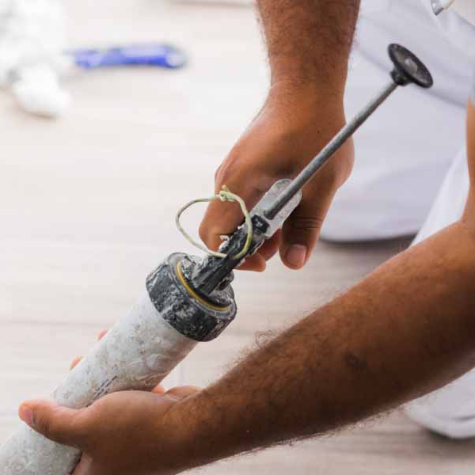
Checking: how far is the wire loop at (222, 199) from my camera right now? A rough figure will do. approximately 107 cm
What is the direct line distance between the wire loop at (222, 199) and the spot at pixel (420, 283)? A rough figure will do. approximately 18 cm
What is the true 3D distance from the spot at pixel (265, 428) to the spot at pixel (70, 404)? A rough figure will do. approximately 15 cm
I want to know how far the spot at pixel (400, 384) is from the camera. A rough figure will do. approximately 99 cm
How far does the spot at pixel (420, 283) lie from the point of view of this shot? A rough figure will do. approximately 97 cm
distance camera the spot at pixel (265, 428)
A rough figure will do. approximately 101 cm
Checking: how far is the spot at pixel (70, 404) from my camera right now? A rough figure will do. approximately 106 cm
